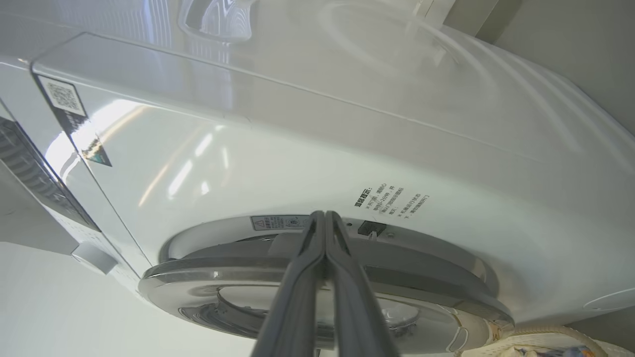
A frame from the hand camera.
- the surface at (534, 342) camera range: 339 millimetres
